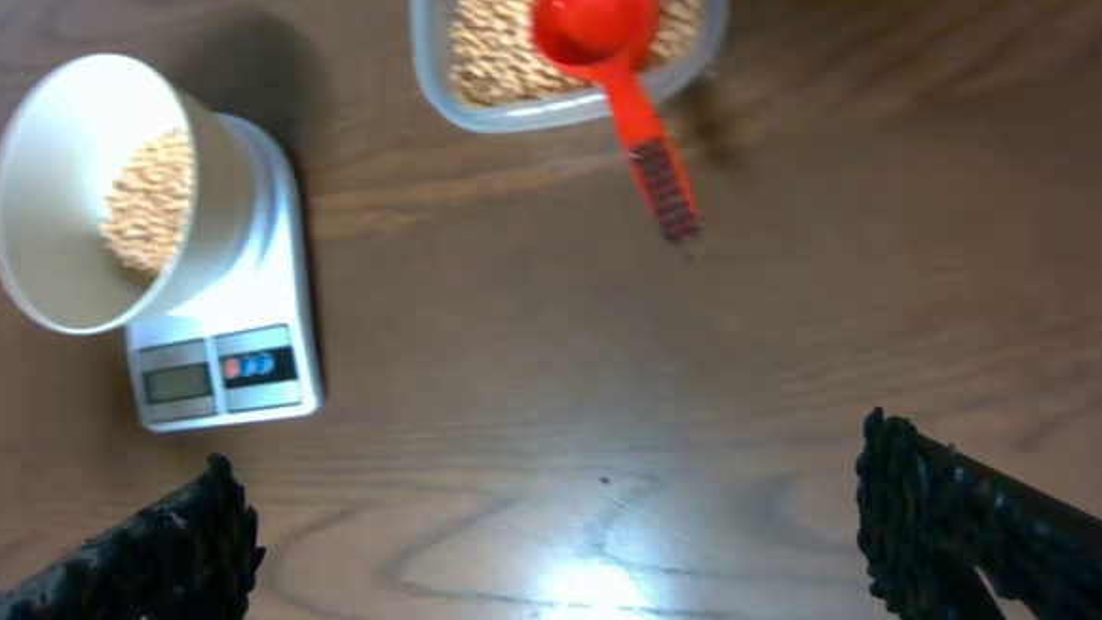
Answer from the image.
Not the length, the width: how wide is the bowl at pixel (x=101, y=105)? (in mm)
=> 164mm.
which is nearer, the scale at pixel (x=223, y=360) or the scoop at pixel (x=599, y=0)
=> The scoop.
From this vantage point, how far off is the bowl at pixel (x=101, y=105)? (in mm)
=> 398mm.
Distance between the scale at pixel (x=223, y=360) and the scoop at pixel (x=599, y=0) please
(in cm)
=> 33.8cm.
